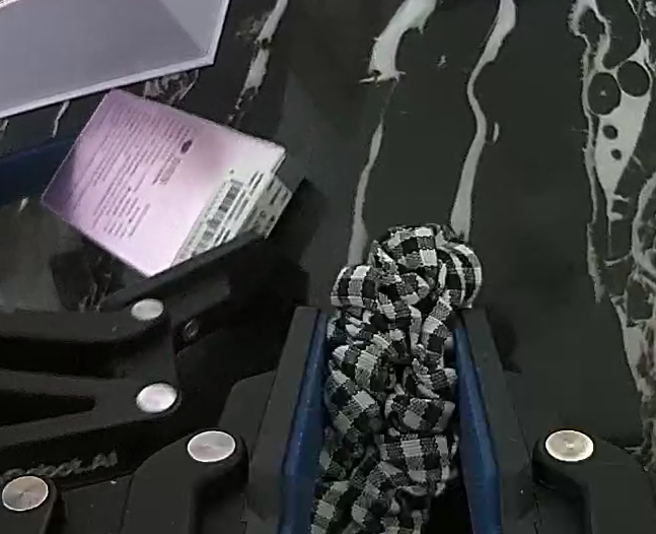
estimated 3D distance, the checked scrunchie near [396, 382] to the spot at [193, 87]: 15.2 centimeters.
range the spot at [142, 229] to the spot at [289, 118]: 5.9 centimeters.
depth of the spot at [194, 366]: 17.9 centimeters.
estimated 3D distance, the spot at [194, 366] to the spot at [406, 194]: 7.9 centimeters.
the spot at [374, 73] distance from the spot at [471, 411]: 13.2 centimeters.
